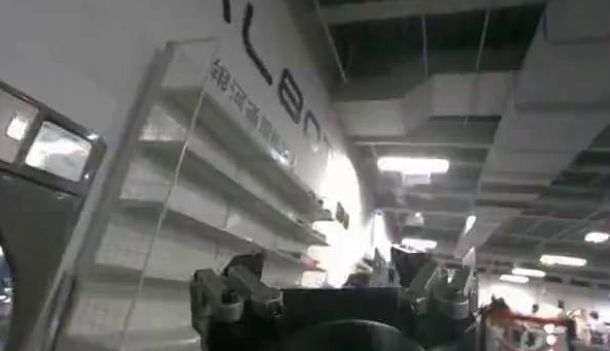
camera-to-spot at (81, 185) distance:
663 mm
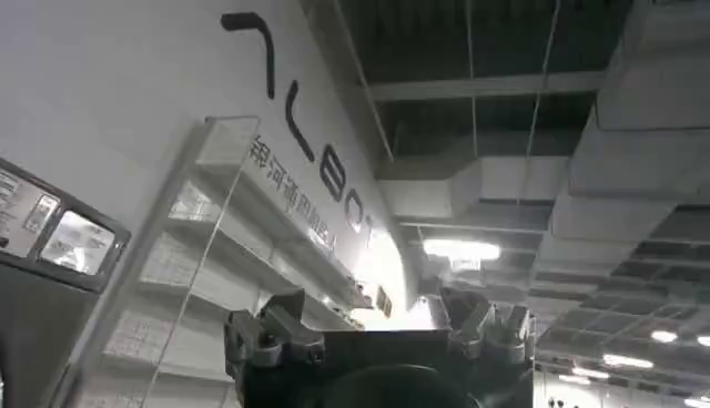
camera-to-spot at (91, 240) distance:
641 mm
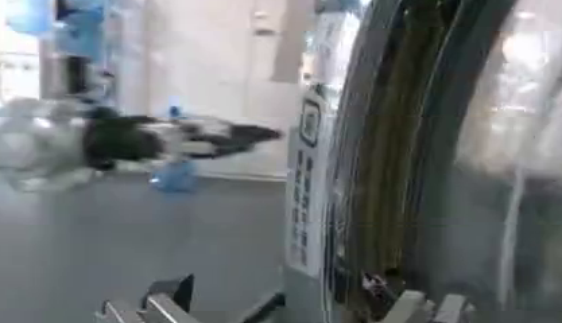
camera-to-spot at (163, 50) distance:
3134 mm
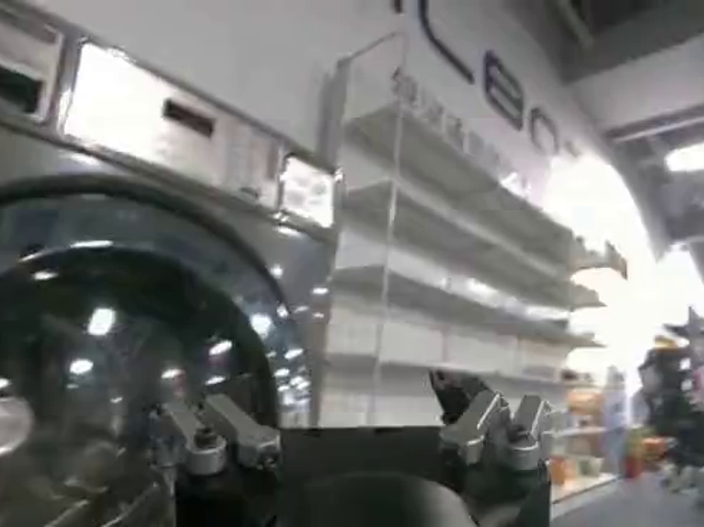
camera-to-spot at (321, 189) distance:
737 mm
